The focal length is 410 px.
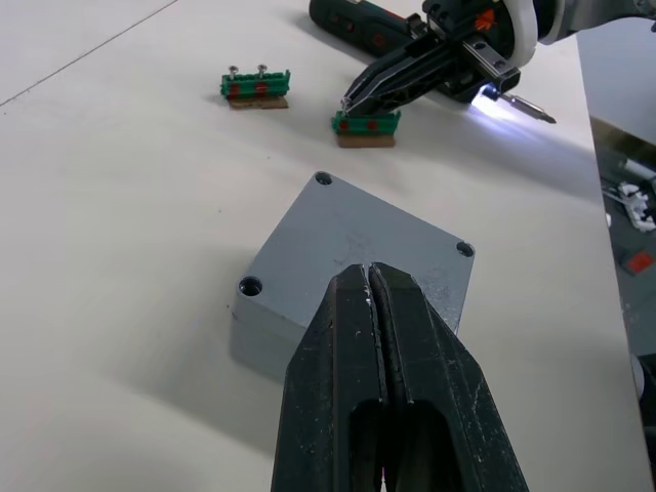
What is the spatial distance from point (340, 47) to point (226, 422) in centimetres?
31.5

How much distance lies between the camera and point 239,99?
275 millimetres

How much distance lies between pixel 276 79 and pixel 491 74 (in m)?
0.137

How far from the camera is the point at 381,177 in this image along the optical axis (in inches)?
10.29

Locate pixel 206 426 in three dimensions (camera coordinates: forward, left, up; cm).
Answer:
(14.7, 4.6, -6.7)

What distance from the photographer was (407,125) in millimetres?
304

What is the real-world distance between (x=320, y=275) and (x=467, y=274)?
57mm

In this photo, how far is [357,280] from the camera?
80 mm

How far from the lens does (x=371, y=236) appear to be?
0.157 metres

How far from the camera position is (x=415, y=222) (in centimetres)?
16.6

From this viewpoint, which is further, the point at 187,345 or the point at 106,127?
the point at 106,127

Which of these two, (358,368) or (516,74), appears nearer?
(358,368)

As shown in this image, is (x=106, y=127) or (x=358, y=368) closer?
(x=358, y=368)

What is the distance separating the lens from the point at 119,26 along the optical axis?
29.4cm

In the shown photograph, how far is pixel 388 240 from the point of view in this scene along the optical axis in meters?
0.157

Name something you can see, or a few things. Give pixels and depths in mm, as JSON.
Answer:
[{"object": "lid", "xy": [358, 246], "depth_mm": 154}]

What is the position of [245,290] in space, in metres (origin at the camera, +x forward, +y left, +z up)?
(0.139, 0.029, -0.016)

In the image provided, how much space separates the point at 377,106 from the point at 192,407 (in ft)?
0.702
